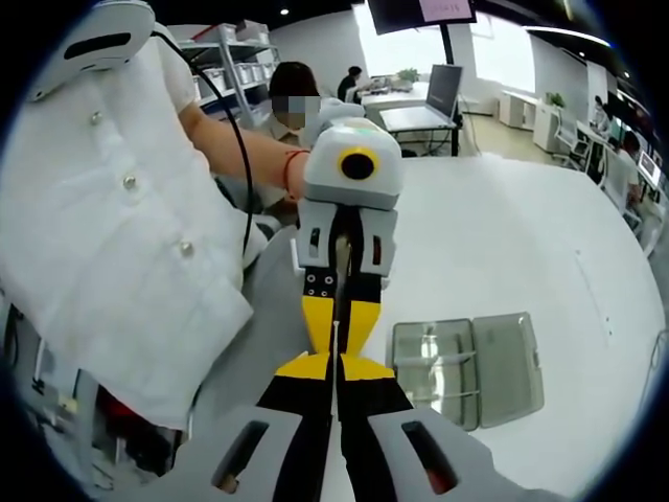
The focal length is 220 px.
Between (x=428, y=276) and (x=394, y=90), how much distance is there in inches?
110.27

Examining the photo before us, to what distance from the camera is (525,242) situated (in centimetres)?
36.3

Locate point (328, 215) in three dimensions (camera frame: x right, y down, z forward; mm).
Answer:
(-5, -32, 171)

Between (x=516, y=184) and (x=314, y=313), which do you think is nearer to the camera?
(x=314, y=313)

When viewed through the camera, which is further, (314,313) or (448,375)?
(448,375)

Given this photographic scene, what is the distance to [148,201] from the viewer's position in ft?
0.439

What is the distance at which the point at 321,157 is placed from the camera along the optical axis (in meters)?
0.138

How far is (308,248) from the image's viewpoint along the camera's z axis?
15.8 centimetres

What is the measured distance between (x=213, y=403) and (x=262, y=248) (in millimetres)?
212

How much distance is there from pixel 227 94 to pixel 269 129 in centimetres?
126.9

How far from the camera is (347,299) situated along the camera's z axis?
14.9 centimetres

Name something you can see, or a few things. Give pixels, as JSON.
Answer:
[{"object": "white shirt", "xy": [115, 210]}]

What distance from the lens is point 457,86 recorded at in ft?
1.657

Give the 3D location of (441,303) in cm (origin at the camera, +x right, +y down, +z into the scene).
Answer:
(17.7, 7.9, 33.4)

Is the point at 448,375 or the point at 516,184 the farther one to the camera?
the point at 516,184

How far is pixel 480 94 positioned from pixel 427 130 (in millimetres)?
4398

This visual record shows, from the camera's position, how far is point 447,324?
0.892 feet

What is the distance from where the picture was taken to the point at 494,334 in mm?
248
